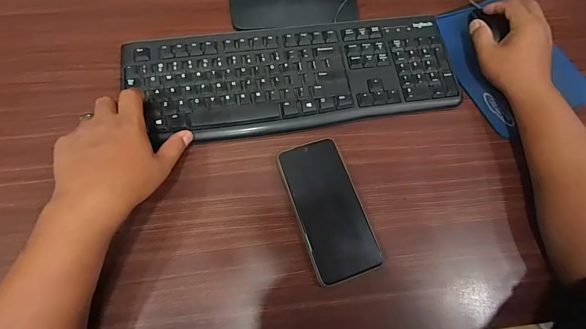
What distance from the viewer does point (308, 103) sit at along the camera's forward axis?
1.319 feet

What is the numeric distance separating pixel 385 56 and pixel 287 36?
13.6 cm

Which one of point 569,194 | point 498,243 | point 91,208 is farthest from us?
point 498,243

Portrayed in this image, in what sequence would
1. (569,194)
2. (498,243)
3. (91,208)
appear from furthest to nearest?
(498,243), (569,194), (91,208)

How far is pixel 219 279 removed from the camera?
0.35 metres

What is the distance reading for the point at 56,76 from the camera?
0.41m

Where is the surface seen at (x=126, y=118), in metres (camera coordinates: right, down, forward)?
(-0.169, -0.047, 0.319)

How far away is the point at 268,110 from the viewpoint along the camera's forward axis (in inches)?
15.63

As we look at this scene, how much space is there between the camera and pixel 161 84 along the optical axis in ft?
1.30

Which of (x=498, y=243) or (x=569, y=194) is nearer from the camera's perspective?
(x=569, y=194)

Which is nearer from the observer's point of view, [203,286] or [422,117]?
[203,286]

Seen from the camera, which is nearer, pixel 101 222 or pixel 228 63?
pixel 101 222

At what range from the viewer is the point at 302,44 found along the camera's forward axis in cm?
42.8

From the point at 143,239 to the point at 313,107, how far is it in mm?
255

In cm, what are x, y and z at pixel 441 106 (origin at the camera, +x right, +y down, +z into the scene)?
(19.9, -7.9, 42.4)

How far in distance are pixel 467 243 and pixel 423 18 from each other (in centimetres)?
31.9

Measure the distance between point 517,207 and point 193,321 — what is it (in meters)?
0.41

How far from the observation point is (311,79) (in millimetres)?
413

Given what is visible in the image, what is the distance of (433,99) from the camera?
42.2cm

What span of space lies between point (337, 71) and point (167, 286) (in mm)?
333

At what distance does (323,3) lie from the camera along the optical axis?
1.538 feet

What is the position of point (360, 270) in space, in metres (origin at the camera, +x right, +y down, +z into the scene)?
(0.074, 0.116, 0.346)

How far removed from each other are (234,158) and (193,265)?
0.13 meters
